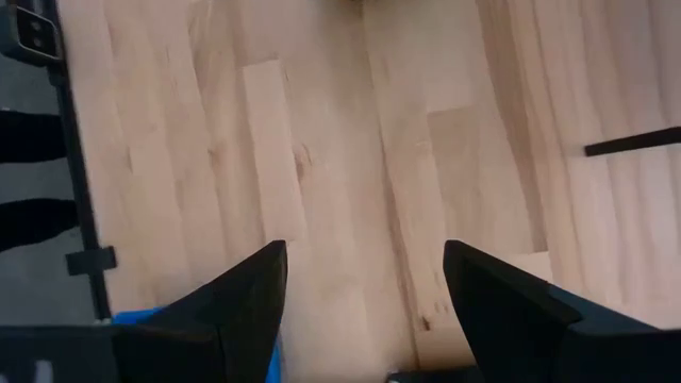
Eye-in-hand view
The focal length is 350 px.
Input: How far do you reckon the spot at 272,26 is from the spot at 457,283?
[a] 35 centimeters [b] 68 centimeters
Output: [a] 35 centimeters
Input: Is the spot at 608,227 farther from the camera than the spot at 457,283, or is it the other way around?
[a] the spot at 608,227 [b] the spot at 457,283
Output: [a] the spot at 608,227
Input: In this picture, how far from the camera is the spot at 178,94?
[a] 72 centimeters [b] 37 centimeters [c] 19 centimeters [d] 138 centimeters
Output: [b] 37 centimeters
